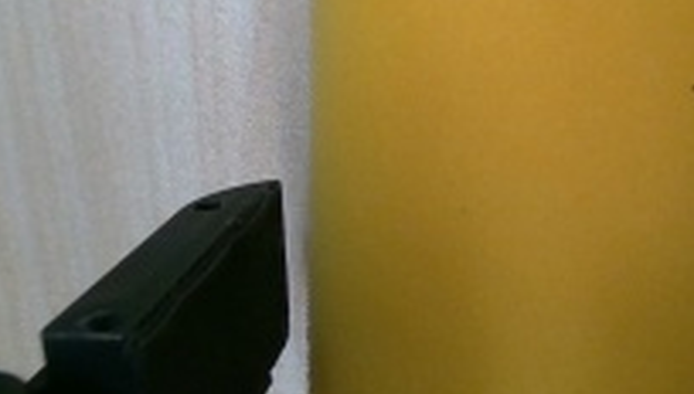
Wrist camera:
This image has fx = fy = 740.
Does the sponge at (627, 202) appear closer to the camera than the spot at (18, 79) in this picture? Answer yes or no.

Yes.

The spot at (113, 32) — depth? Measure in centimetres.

Roughly 12.3 centimetres.

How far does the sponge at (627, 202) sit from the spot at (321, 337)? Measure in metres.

Roughly 0.037 metres.

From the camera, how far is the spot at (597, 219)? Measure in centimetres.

Roughly 7.8 centimetres.

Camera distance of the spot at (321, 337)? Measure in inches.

Roughly 3.3 inches.

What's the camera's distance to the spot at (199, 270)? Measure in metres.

Roughly 0.079 metres.

